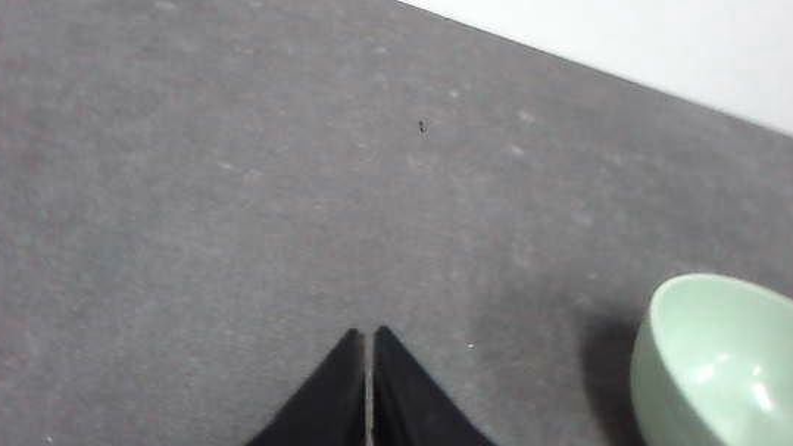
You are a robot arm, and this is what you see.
Prompt: Could you work out the full three-part move from my fingertips to the green bowl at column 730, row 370?
Response: right: 6.8 inches, down: 4.9 inches and forward: 6.6 inches

